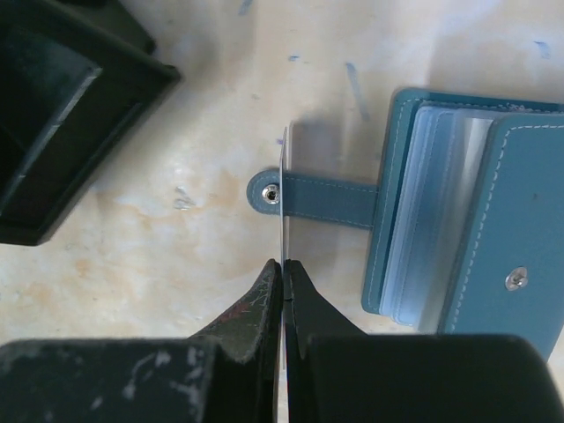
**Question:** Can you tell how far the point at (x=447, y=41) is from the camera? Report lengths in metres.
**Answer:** 0.14 metres

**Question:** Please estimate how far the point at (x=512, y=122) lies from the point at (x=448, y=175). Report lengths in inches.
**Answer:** 1 inch

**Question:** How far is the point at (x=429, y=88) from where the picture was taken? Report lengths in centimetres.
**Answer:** 15 centimetres

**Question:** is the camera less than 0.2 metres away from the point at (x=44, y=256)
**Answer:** no

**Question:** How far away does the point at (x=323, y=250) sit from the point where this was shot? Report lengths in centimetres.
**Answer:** 18 centimetres

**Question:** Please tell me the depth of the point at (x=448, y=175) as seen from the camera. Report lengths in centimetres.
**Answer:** 13 centimetres

